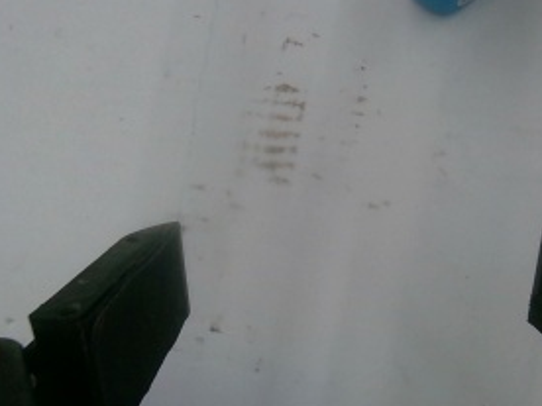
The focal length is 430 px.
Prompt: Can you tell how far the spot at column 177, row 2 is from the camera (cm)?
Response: 32.8 cm

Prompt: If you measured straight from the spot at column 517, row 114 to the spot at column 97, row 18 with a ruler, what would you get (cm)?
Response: 31.7 cm

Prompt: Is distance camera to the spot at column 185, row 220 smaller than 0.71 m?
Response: yes

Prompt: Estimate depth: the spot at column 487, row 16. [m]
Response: 0.294 m

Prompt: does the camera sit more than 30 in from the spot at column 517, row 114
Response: no

